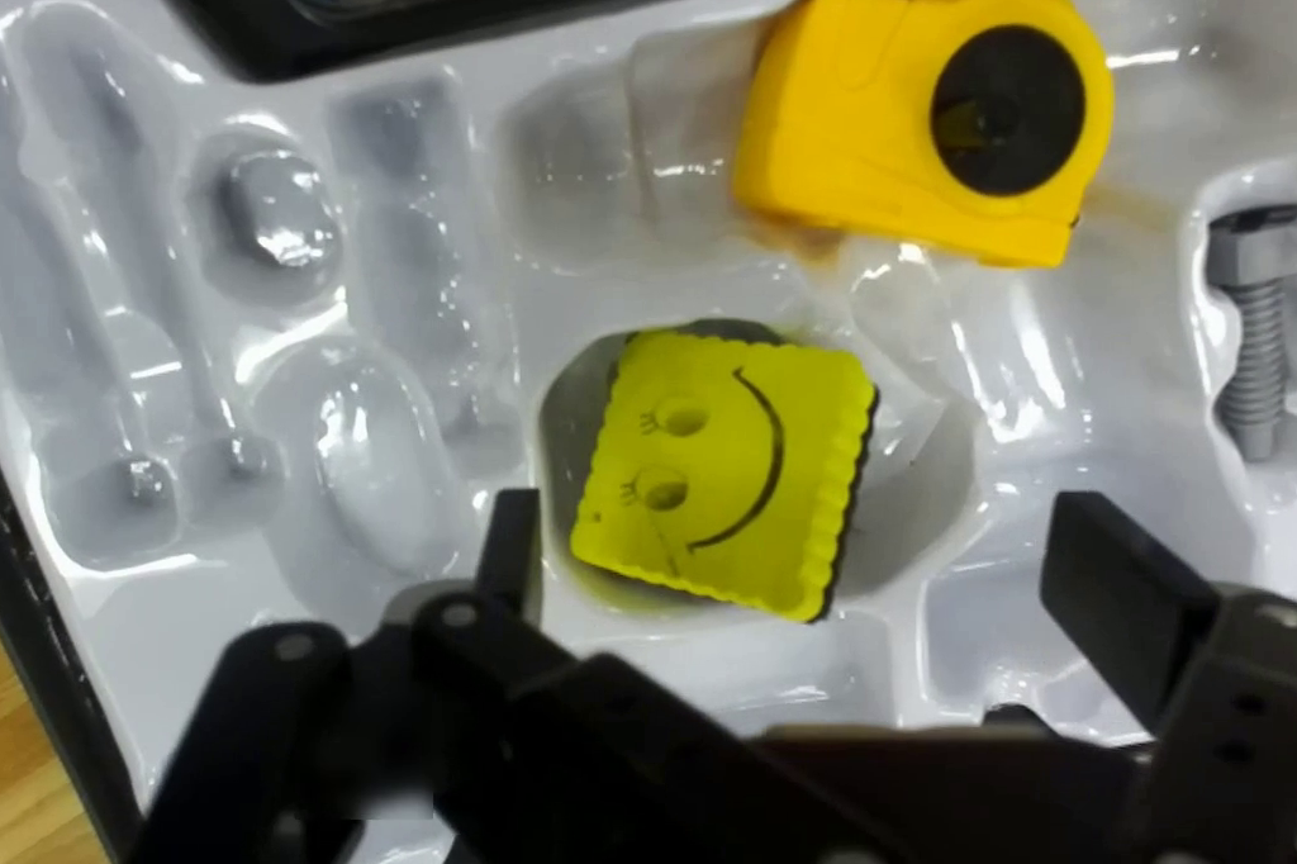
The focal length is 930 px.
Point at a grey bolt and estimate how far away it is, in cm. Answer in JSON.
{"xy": [1258, 238], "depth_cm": 17.3}
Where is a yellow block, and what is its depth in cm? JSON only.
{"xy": [711, 520], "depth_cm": 17.6}
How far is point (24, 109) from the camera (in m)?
0.15
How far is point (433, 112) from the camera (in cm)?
16.1
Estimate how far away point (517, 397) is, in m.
0.18
